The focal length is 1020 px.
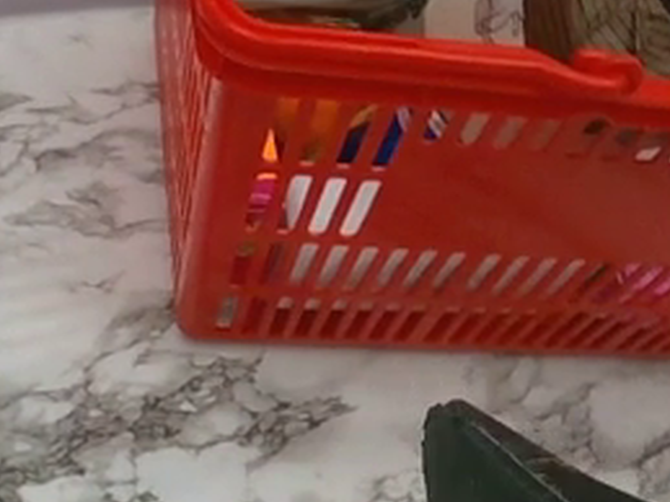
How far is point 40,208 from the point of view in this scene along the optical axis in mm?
572

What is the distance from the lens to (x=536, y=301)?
21.47 inches

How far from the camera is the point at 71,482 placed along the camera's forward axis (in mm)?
477

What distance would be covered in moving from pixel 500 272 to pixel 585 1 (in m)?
0.15

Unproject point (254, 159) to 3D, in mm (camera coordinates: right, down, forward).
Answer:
(-33, -37, 410)

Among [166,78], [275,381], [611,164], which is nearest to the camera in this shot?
[611,164]

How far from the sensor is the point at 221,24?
34.6 cm

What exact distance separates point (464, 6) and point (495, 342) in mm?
202

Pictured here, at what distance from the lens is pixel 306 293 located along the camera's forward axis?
51.0 centimetres

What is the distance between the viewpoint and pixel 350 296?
20.30 inches

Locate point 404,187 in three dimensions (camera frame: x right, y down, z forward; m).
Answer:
(0.028, -0.026, 0.438)

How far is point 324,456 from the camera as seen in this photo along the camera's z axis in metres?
0.53

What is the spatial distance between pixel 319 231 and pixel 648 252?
0.16m

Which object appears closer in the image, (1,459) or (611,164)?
(611,164)

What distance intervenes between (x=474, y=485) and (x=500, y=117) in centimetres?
29.5

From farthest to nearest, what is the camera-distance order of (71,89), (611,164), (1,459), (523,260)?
(71,89) > (523,260) > (1,459) > (611,164)

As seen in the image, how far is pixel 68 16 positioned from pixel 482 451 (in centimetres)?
61.3

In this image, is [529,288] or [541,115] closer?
[541,115]

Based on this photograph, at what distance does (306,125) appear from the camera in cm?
39.7

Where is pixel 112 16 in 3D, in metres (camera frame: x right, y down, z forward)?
(-0.153, -0.161, 0.689)

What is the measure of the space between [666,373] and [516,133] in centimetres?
27.8

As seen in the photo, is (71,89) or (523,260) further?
(71,89)

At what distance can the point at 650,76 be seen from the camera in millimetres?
419
